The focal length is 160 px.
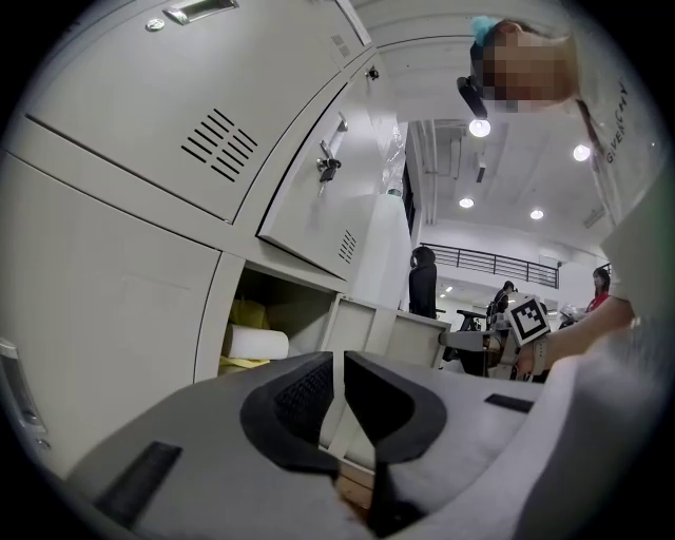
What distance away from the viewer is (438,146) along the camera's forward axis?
333.1 centimetres

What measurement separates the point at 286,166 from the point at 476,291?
7.06 m

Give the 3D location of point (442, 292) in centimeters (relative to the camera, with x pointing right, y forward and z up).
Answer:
(402.1, 551.6, -89.1)

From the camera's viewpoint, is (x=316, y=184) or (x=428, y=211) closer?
(x=316, y=184)

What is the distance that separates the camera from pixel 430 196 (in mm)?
4896

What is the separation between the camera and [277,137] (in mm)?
171

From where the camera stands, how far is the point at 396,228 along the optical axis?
1.640 ft

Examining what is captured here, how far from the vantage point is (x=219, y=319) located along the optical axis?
157mm

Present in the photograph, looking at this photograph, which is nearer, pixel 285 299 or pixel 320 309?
pixel 320 309

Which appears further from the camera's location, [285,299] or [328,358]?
[285,299]

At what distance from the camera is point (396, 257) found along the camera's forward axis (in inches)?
21.97

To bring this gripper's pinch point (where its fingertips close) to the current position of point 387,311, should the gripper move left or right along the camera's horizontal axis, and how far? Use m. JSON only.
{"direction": "right", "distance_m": 0.106}

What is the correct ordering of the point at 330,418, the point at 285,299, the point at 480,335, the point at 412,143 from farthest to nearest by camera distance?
the point at 412,143 → the point at 285,299 → the point at 330,418 → the point at 480,335

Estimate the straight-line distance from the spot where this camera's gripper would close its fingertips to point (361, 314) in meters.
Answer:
0.27

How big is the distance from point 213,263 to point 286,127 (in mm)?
206

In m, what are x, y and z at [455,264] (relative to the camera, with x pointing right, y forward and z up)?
(4.474, 5.336, 0.213)

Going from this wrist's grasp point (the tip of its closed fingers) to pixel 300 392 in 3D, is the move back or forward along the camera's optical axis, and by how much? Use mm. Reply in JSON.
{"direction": "back", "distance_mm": 42}

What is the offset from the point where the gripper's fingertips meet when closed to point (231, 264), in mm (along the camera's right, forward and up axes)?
(-130, 53, 60)

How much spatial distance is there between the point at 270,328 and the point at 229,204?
1.513ft

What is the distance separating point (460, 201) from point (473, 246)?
1.75m

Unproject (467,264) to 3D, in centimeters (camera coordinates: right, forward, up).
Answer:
(490.4, 509.2, 21.1)

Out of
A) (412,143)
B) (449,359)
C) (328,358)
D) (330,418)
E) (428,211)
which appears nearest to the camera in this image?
(328,358)

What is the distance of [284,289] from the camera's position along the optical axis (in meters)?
0.51

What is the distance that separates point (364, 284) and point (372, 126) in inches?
18.90

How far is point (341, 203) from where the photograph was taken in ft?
0.99

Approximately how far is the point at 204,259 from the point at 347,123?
0.36 metres

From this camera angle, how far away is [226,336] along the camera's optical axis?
257mm
